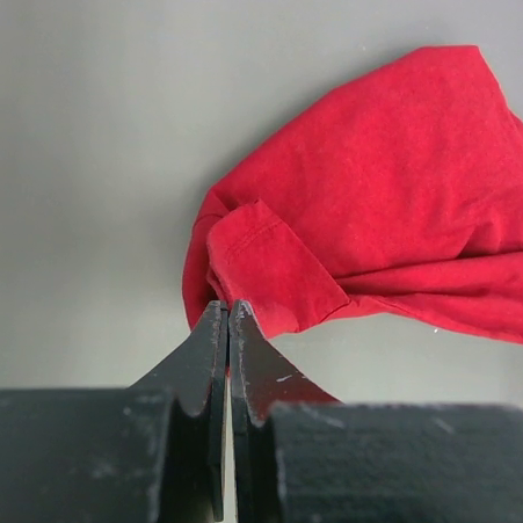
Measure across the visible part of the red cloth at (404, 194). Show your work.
Physical size ≈ 21.5 cm
Edge pixels: (389, 312), (424, 48)
Size in the image = √((424 - 389)² + (312 - 48)²) = 266 px
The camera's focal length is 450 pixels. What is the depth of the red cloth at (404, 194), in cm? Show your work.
Depth = focal length × physical size / size in the image = 450 × 21.5 / 266 = 36.4 cm
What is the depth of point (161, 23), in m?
0.319
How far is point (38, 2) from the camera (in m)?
0.290
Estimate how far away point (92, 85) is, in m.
0.303
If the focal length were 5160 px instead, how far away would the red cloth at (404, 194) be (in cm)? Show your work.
Depth = focal length × physical size / size in the image = 5160 × 21.5 / 266 = 417.1 cm
